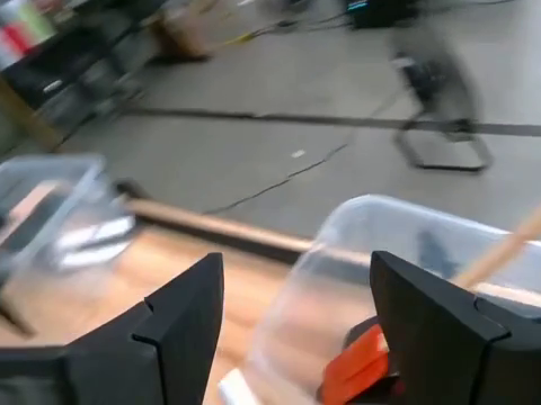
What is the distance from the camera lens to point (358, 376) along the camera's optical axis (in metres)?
0.306

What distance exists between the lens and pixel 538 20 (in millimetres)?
2061

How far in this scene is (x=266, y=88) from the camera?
8.193 feet

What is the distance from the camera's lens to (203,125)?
95.32 inches

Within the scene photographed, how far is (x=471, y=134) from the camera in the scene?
51.38 inches

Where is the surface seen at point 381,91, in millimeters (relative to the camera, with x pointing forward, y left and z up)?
(2082, -632, 633)

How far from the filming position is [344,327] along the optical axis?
1.358ft

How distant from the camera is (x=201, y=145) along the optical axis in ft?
7.462

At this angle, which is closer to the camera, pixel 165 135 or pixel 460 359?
pixel 460 359

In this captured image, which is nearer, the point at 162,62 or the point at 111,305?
the point at 111,305

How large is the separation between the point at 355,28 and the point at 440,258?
2717 millimetres

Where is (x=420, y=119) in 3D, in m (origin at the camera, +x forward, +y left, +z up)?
(1.827, -0.752, 0.414)

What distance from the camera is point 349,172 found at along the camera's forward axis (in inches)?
68.29

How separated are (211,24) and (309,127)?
209.8 centimetres

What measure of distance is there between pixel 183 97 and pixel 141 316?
2925 millimetres

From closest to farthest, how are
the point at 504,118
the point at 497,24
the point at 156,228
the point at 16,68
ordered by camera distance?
the point at 156,228
the point at 504,118
the point at 16,68
the point at 497,24

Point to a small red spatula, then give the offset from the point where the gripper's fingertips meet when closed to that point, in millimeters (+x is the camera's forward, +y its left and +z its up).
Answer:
(357,362), offset (206, -65, -120)

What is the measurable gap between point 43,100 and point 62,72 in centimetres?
43.0
